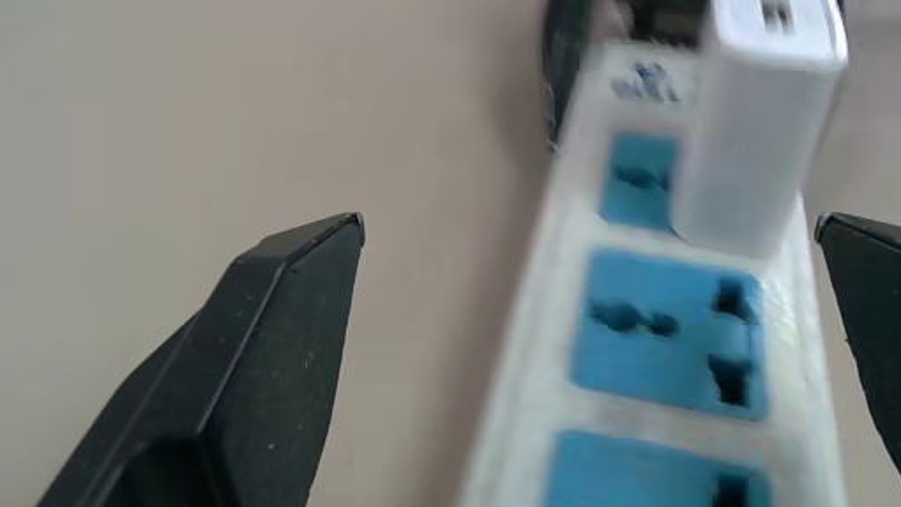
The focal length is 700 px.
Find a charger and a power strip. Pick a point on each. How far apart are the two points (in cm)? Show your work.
Charger: at (762, 113), depth ≈ 11.8 cm
Power strip: at (665, 469), depth ≈ 10.5 cm
Difference in the image plane ≈ 5.8 cm
Depth difference = 11.8 - 10.5 = 1.3 cm
Distance = √(difference in the image plane² + depth difference²) = √(5.8² + 1.3²) = 5.9 cm
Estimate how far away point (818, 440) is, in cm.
11.0
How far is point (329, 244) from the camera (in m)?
0.090
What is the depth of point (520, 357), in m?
0.120
